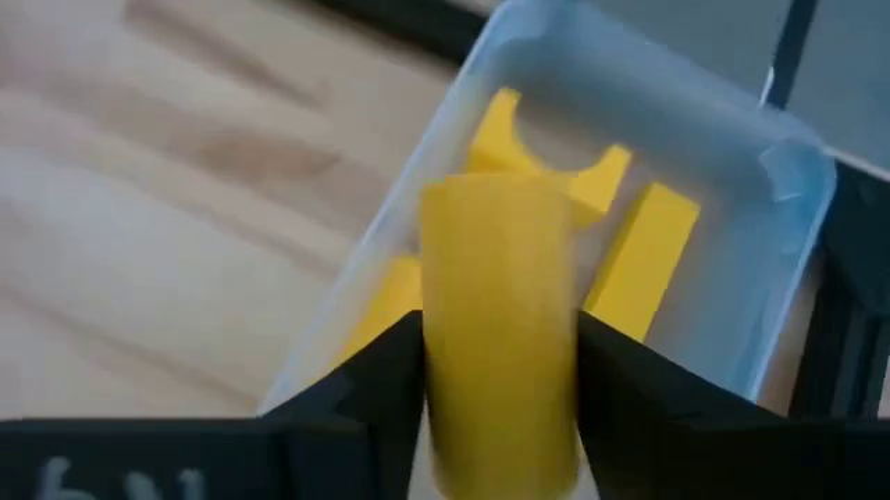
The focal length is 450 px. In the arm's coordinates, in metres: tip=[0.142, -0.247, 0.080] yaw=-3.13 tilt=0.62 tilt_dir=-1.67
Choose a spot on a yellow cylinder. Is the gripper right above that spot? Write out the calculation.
Yellow cylinder: pixel (495, 215)
Spot straight below the gripper: (491, 331)
Gap right in the picture ≈ -0.004 m
Gap up in the picture ≈ 0.018 m
Picture right, in the arm's axes = (cos(yaw), sin(yaw)) = (cos(-3.13), sin(-3.13)) = (-1.000, -0.012)
Picture up, in the arm's axes = (-sin(yaw), cos(yaw)) = (0.012, -1.000)
Move = gap right × picture right + gap up × picture up = -0.004 × (-1.000, -0.012) + 0.018 × (0.012, -1.000) = (0.004, -0.018) m
Goal = tip + move = (0.142, -0.247) + (0.004, -0.018) = (0.146, -0.265) m
Distance to move = √(0.004² + (-0.018)²) = 0.018 m
Lined up (within 0.02 m)? 0.018 < 0.02, so yes
